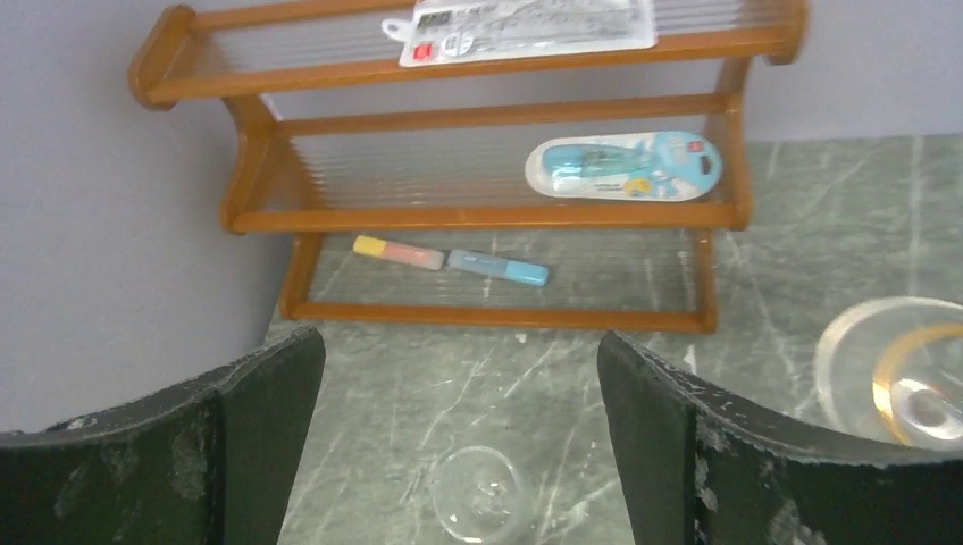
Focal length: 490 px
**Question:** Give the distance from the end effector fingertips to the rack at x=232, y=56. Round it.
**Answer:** roughly 40cm

